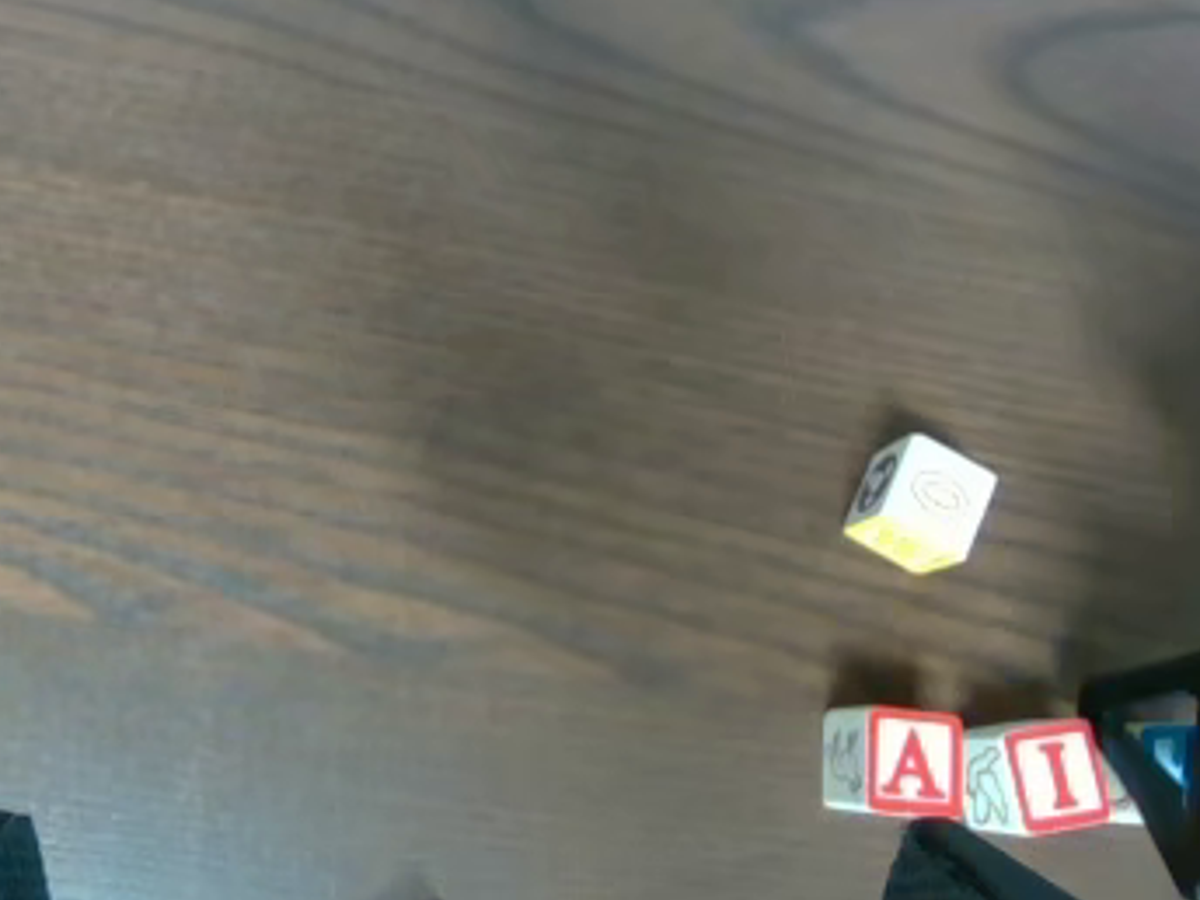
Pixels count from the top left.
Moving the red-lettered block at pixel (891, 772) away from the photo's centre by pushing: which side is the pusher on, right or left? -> left
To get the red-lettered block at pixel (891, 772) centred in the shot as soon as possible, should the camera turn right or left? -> right
